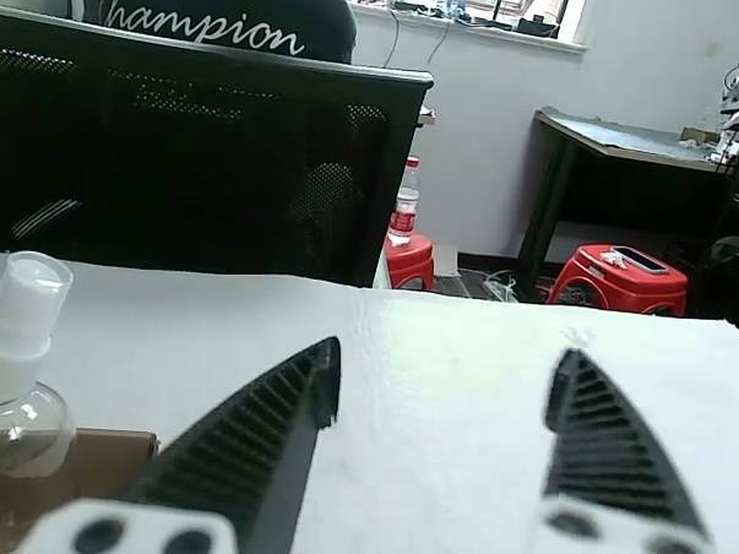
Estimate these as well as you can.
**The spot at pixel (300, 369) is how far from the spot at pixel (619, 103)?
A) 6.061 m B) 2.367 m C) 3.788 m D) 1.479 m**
B) 2.367 m

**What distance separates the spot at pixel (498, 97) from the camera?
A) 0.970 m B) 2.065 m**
B) 2.065 m

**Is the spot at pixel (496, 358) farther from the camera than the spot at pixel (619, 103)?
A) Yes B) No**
B) No

